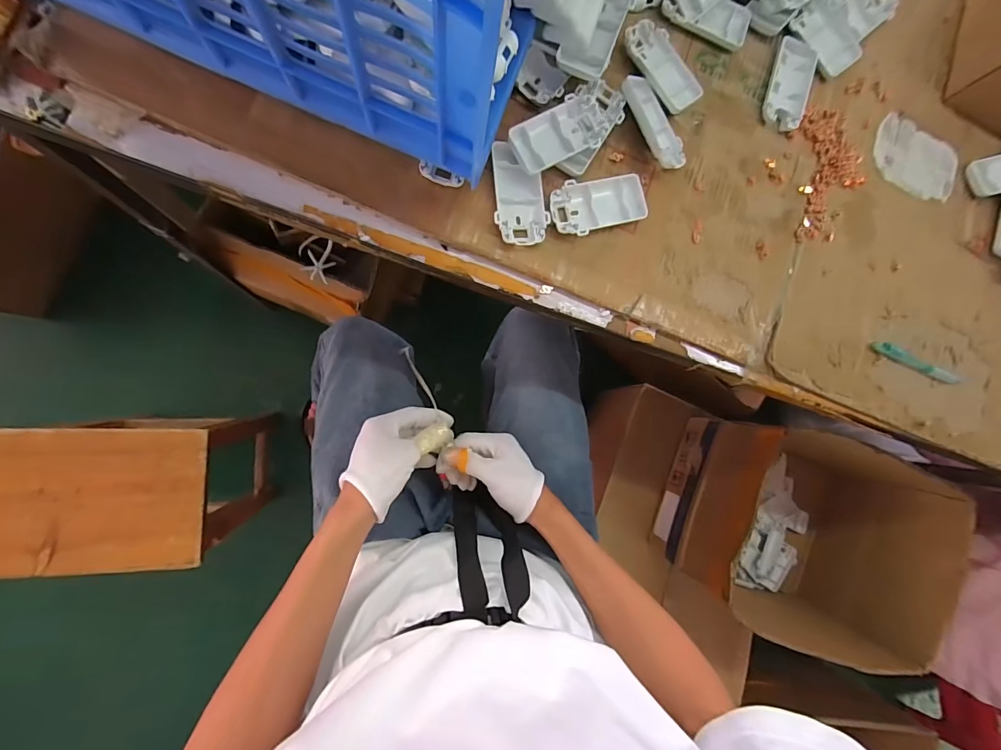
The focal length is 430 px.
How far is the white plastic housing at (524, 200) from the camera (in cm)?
40.7
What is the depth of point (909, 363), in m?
0.48
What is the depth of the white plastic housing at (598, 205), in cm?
42.1
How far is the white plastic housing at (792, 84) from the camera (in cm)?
45.6
